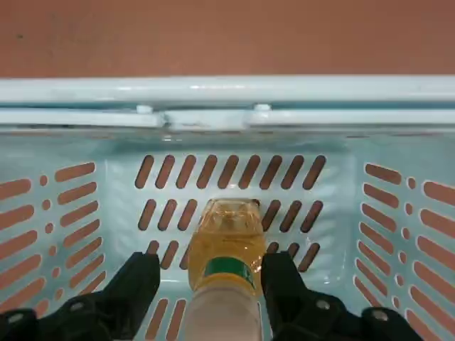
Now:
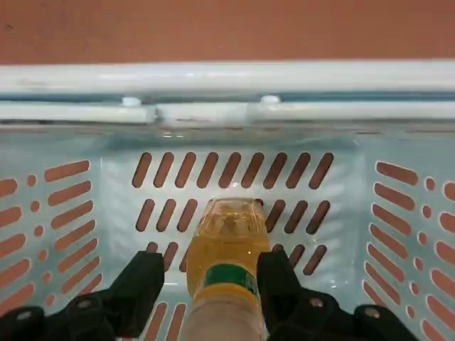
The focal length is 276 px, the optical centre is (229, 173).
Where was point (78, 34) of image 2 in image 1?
[85, 44]
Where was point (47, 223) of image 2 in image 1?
[56, 220]
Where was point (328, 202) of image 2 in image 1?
[320, 201]
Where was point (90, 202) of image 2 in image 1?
[95, 202]
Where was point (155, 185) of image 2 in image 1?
[157, 186]
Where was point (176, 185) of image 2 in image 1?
[177, 186]
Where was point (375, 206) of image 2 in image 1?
[364, 205]
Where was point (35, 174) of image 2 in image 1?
[47, 174]
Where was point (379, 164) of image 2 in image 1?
[367, 166]
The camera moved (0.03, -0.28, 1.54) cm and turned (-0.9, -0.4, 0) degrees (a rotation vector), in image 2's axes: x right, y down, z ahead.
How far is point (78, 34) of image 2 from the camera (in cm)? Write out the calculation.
In image 1: (85, 44)
Lens distortion: small
Corrected for the turn = (85, 44) rotated by (0.9, 0.4, 0) degrees = (86, 39)
Shift in x = 86 - 78 = 8 px, too small to triangulate
Depth by eye: about 25.2 cm
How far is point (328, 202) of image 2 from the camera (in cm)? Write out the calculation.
In image 1: (320, 201)
Lens distortion: small
Corrected for the turn = (320, 201) rotated by (0.9, 0.4, 0) degrees = (322, 197)
Shift in x = 322 - 328 = -6 px, too small to triangulate
Depth by eye: about 27.1 cm
